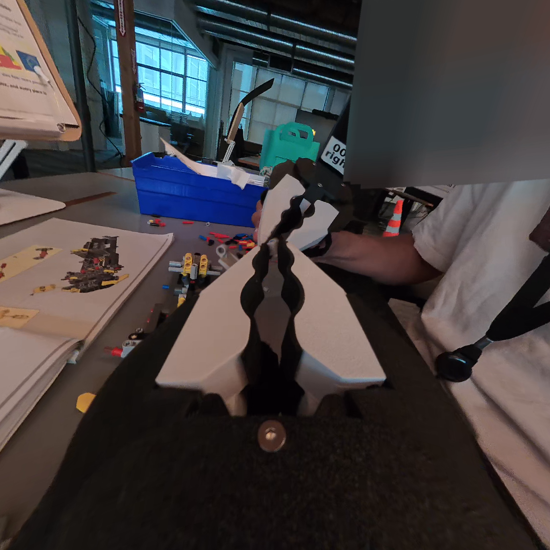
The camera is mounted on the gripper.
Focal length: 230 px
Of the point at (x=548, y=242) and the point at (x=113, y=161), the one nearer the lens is the point at (x=548, y=242).
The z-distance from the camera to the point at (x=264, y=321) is 28 cm.
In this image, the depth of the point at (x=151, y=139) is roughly 456 cm.
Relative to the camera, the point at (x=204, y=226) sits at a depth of 51 cm.
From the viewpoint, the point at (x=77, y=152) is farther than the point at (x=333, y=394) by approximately 392 cm.
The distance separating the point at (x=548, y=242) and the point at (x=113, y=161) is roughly 523 cm.
